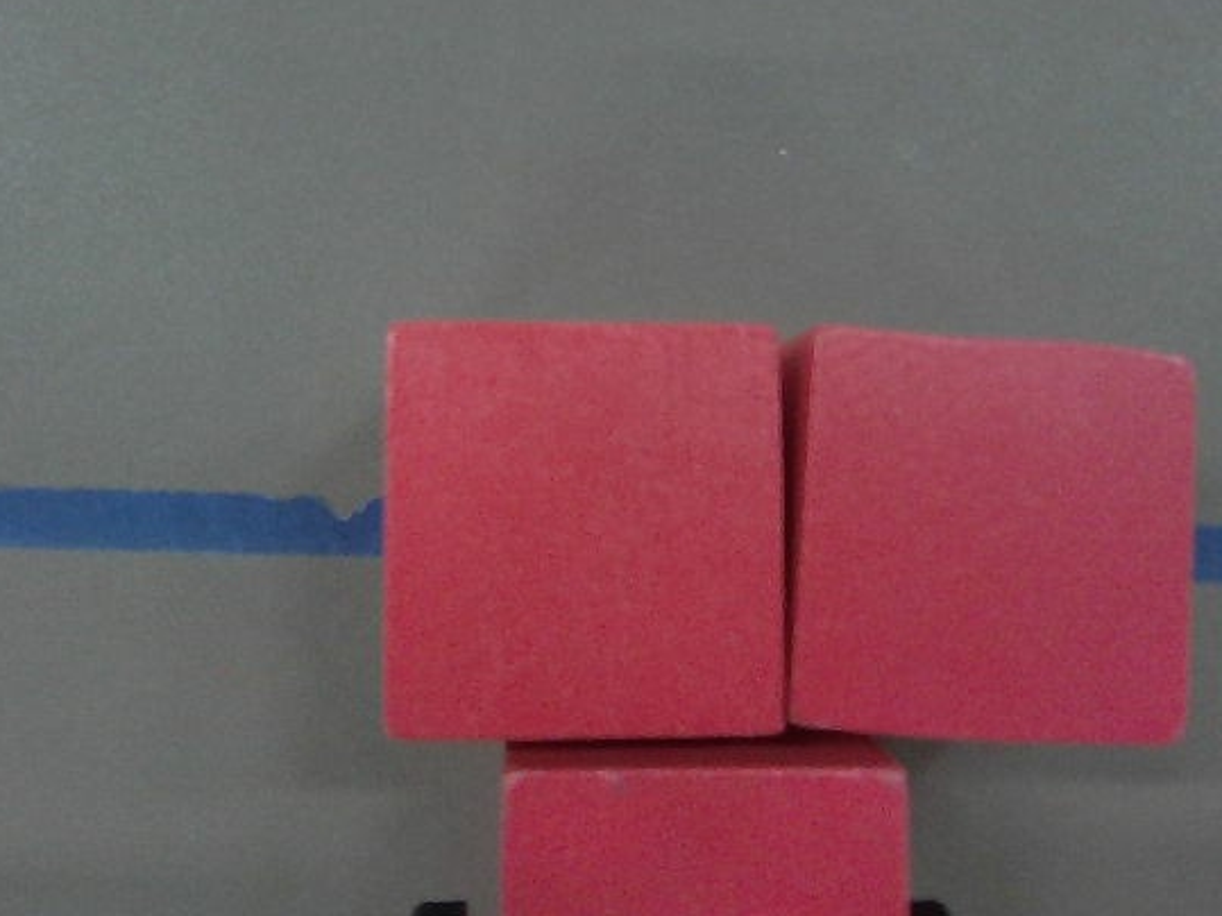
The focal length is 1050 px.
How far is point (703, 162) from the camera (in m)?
0.185
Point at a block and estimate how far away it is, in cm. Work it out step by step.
Position in the image: (991, 529)
Edge pixels: (790, 530), (1191, 541)
Span in pixels = sqrt((1191 - 790)^2 + (541 - 530)^2) = 401 px
Real span: about 5.2 cm
Distance = focal length * real span / span in pixels = 1050 * 5.2 / 401 = 13.6 cm
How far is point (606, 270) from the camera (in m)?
0.182
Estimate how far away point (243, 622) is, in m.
0.173
